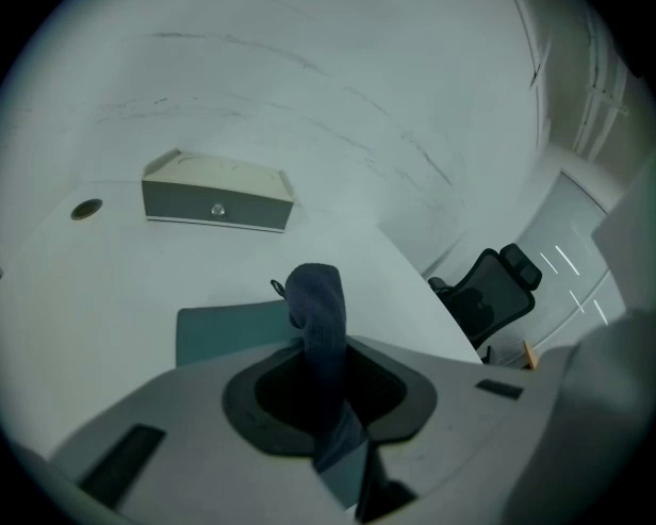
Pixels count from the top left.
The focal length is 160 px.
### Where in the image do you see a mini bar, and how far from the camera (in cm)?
I'd need a view that shows the mini bar, and this one doesn't.

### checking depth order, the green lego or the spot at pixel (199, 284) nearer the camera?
I don't see any green lego in this image.

### Where along the depth axis is the spot at pixel (356, 228), counting from the camera (cm)?
The distance from the camera to the spot at pixel (356, 228) is 46.4 cm.

### What is the depth value of the box (cm)?
The distance from the camera to the box is 19.3 cm.

